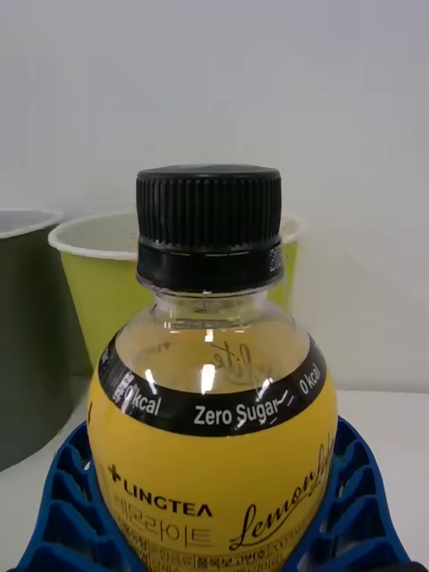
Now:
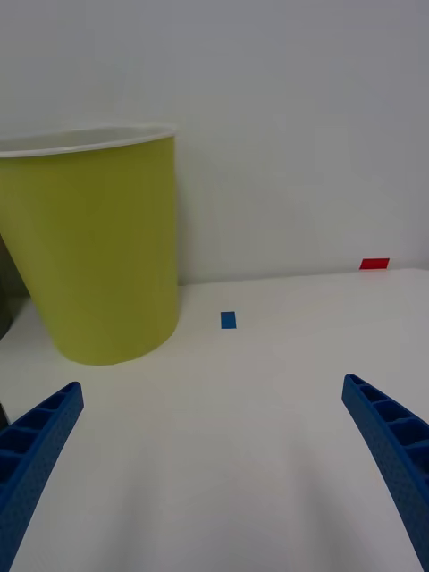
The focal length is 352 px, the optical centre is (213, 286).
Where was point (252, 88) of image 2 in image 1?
[381, 172]
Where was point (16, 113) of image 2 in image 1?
[112, 187]
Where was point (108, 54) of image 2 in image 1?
[220, 131]
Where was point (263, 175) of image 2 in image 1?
[381, 270]
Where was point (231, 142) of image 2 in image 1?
[347, 230]
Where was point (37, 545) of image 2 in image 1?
out of view
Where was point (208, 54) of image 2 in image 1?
[334, 134]
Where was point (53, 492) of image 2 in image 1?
out of view
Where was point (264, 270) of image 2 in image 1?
[366, 377]
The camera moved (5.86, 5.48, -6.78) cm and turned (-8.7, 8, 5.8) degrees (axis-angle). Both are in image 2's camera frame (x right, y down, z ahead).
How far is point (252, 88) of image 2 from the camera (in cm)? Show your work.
In image 1: (381, 172)
Lens distortion: small
Without the rotation = (381, 172) rotated by (8.7, -8, -5.8) degrees = (318, 103)
Parallax in x = 318 - 252 = 66 px
Pixels from centre = 318 - 213 = 105 px
Depth = (focal length × move right - pixels from centre × move ahead) / parallax = (352 × 5.86 - 105 × (-6.78)) / 66 = (2062.72 - (-711.9)) / 66 = 2774.62 / 66 = 42.0 cm
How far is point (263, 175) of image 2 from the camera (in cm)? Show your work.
In image 1: (381, 270)
Lens distortion: small
Without the rotation = (381, 270) rotated by (8.7, -8, -5.8) degrees = (322, 204)
Parallax in x = 322 - 263 = 59 px
Pixels from centre = 322 - 213 = 109 px
Depth = (focal length × move right - pixels from centre × move ahead) / parallax = (352 × 5.86 - 109 × (-6.78)) / 59 = (2062.72 - (-739.02)) / 59 = 2801.74 / 59 = 47.5 cm
